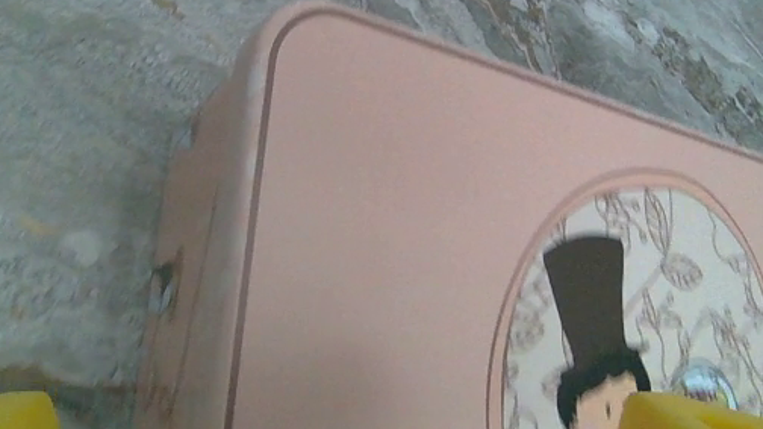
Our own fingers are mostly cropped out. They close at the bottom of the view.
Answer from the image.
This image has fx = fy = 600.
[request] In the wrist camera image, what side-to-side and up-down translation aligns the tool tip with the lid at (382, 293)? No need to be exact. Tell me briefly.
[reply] The offset is 0.01 metres right and 0.00 metres up.
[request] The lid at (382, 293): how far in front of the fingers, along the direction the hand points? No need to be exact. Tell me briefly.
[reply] The lid at (382, 293) is 0.03 metres ahead.
